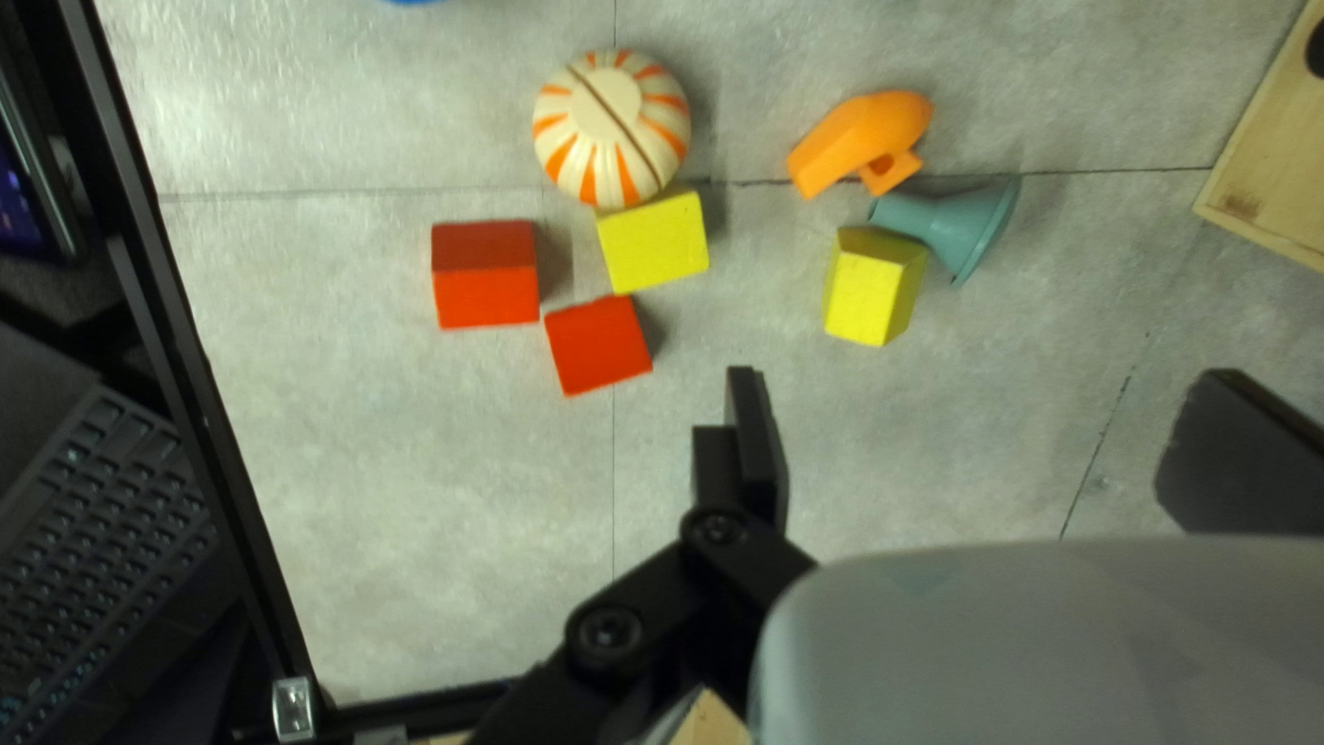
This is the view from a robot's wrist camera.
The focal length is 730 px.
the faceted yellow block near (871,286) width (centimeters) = 4.1
